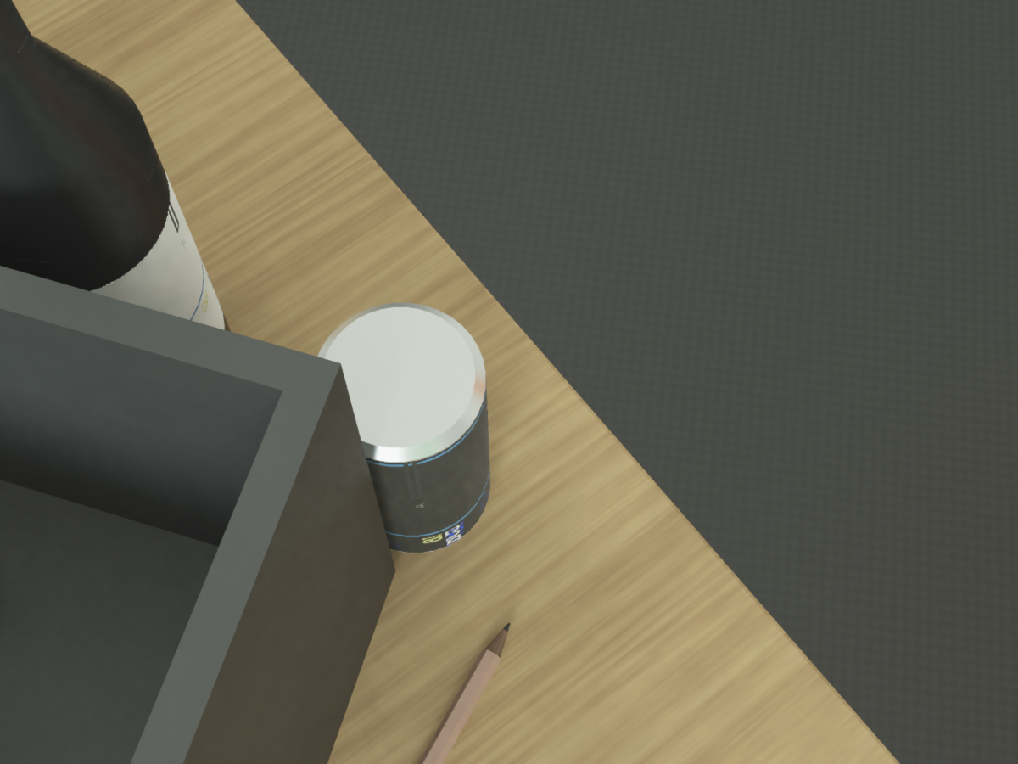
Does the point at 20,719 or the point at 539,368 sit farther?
the point at 539,368

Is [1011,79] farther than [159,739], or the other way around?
[1011,79]

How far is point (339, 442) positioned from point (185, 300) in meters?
0.15

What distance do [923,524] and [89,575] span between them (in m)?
1.18

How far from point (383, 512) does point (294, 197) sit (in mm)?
200

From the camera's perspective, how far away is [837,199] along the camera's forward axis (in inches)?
69.98

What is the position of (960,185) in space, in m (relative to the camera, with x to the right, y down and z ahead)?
(0.567, -0.247, 1.786)

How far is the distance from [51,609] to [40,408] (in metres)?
0.14

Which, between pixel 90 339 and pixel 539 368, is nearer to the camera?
pixel 90 339

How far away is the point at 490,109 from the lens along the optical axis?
1834 millimetres

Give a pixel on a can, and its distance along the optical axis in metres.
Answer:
(418, 419), 0.527 metres

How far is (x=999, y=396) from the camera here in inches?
65.68

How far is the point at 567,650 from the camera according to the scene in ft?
2.02

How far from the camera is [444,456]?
53.3 cm

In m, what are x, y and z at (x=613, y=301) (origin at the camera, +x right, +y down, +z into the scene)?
(0.127, -0.097, 1.720)

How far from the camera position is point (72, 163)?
47.1 cm

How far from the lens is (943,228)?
1.76m

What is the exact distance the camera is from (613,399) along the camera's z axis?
5.473 ft
